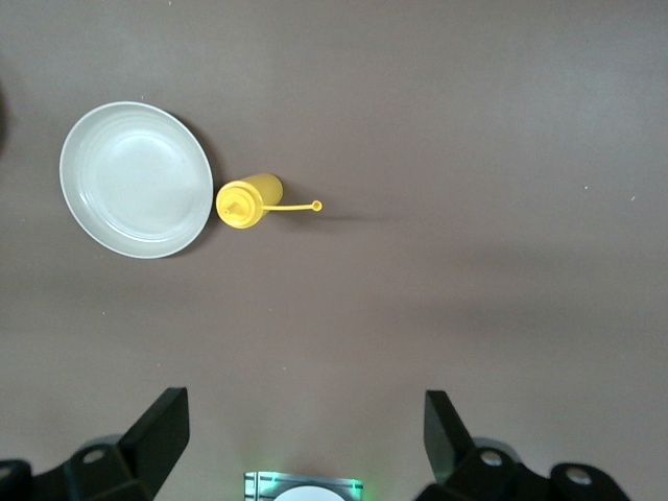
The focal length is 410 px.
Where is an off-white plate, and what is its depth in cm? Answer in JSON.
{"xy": [136, 171], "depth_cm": 52.5}
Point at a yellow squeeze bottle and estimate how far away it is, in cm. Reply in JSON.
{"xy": [246, 198], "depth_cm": 38.7}
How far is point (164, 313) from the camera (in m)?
0.586
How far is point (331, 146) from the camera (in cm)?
51.5
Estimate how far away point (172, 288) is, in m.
0.576
